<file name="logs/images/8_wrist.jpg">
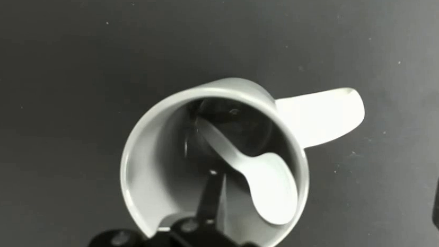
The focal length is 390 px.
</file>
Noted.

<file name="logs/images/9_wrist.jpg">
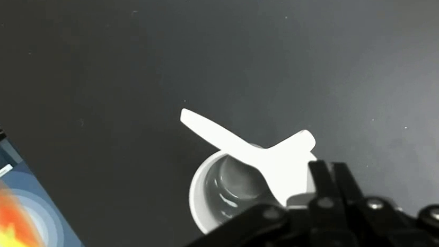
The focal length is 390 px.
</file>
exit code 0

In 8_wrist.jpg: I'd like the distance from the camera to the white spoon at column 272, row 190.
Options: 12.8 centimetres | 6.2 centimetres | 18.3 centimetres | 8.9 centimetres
18.3 centimetres
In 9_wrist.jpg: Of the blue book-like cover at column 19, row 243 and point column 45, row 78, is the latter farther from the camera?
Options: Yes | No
No
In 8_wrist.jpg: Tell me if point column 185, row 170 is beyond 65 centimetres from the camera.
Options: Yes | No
No
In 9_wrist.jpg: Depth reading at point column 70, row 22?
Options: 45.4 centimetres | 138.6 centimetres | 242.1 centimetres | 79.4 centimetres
45.4 centimetres
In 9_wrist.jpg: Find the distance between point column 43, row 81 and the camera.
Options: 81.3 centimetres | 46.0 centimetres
46.0 centimetres
